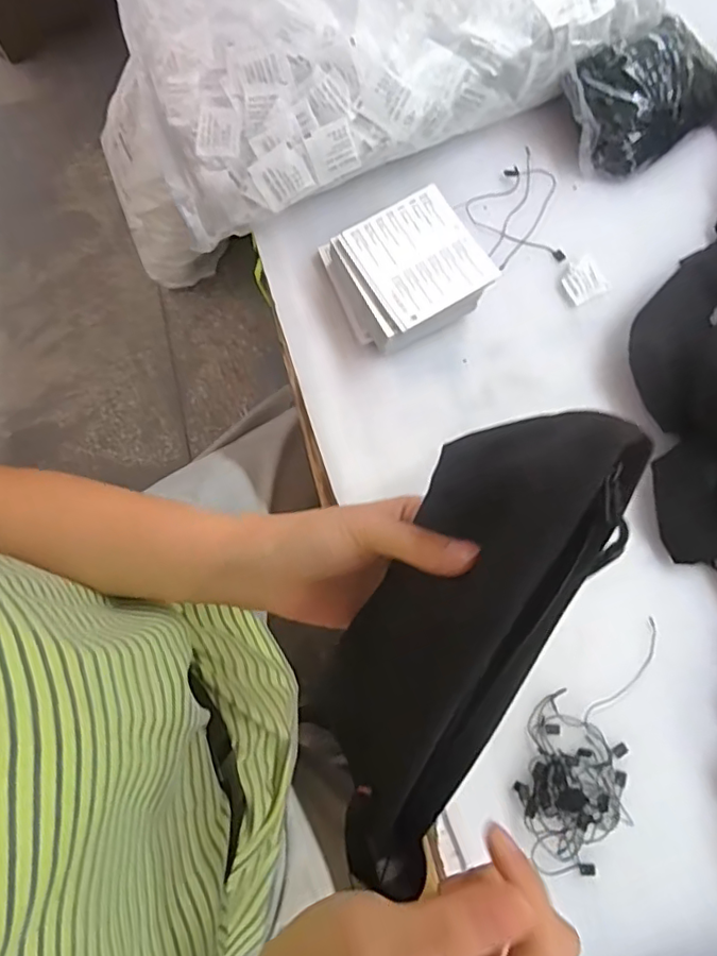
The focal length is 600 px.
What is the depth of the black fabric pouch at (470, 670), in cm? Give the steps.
Opposite edges: (606, 413), (355, 881)
True size ≈ 22.2 cm
Apparent size = √((606 - 355)² + (881 - 413)²) = 531 px
Distance from the camera = focal length · true size / apparent size = 600 · 22.2 / 531 = 25.1 cm
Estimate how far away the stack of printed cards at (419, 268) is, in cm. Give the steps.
Opposite edges: (343, 310), (476, 240)
True size ≈ 12.7 cm
Apparent size = √((476 - 343)² + (310 - 240)²) = 150 px
Distance from the camera = focal length · true size / apparent size = 600 · 12.7 / 150 = 50.8 cm
